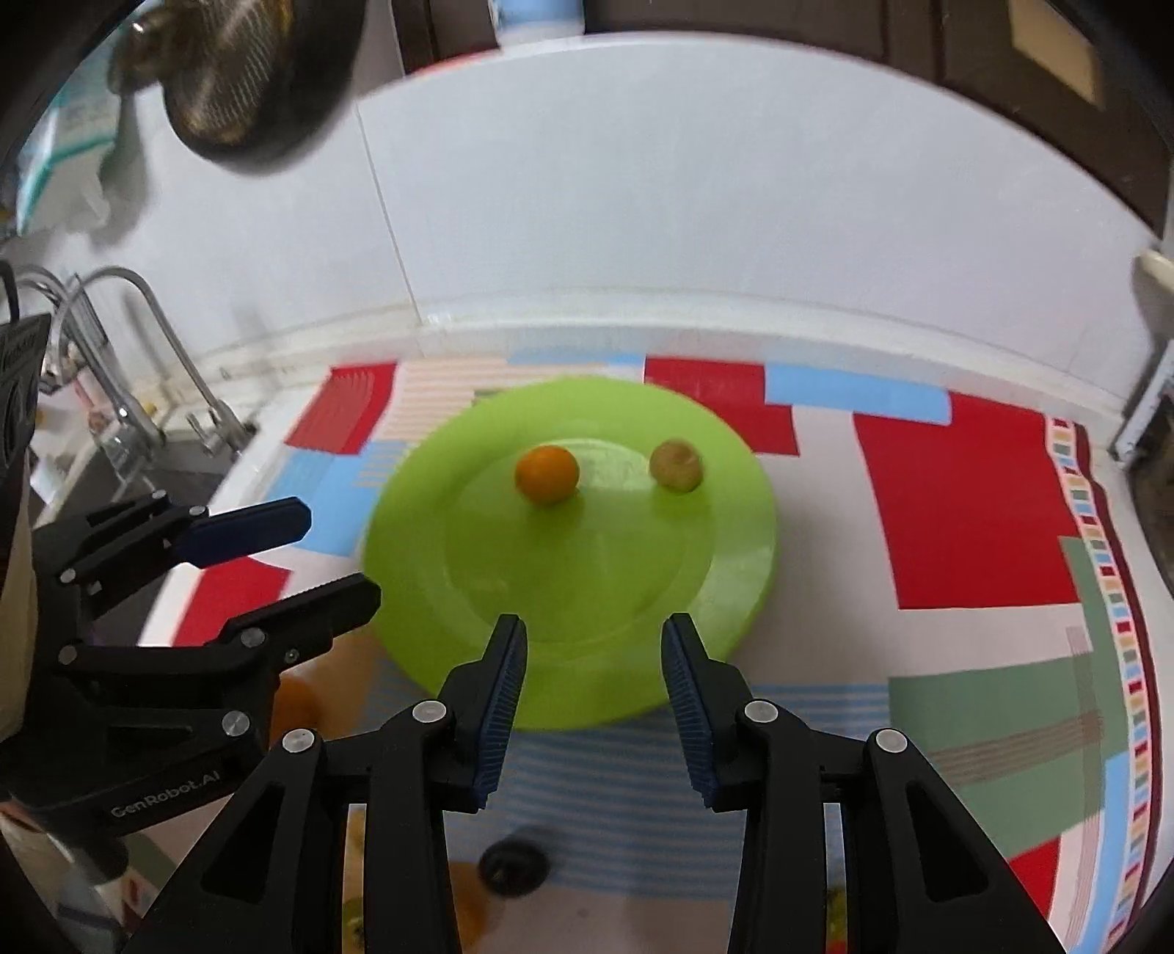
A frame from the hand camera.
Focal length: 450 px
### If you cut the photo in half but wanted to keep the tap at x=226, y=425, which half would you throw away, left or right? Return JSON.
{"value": "right"}

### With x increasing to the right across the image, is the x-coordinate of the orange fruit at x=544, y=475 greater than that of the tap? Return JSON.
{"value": "yes"}

